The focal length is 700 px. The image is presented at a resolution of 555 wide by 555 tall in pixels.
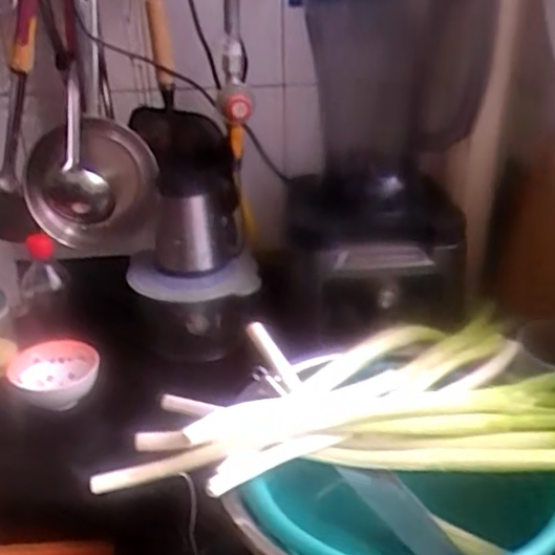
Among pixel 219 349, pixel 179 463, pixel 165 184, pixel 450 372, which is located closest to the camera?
pixel 179 463

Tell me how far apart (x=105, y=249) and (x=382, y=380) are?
0.508 metres

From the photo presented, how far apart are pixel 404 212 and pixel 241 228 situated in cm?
26.3

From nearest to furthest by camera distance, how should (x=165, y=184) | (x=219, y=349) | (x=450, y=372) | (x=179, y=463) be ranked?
(x=179, y=463) → (x=450, y=372) → (x=165, y=184) → (x=219, y=349)

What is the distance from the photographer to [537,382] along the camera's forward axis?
0.651 meters

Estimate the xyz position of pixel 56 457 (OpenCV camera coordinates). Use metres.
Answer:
(-0.284, 0.231, 0.884)

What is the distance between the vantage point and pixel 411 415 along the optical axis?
62.1 cm

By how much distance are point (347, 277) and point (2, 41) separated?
0.559m

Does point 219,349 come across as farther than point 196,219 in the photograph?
Yes

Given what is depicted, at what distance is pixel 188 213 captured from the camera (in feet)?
2.999

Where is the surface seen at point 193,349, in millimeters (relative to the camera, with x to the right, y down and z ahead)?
(-124, 107, 1029)

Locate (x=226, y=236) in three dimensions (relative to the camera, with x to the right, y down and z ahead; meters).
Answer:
(-0.077, -0.061, 1.050)

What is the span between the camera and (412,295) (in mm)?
930

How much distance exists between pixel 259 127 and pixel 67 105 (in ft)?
1.046

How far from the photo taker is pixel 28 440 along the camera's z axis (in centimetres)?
90.5

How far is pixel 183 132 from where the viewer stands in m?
0.973

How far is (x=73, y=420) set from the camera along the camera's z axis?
895 millimetres

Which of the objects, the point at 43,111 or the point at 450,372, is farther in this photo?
the point at 43,111

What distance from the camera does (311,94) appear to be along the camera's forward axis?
3.434 ft

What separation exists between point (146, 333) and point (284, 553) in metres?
0.565

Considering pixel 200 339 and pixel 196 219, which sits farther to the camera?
pixel 200 339

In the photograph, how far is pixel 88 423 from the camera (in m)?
0.885

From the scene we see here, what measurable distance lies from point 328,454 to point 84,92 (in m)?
0.607
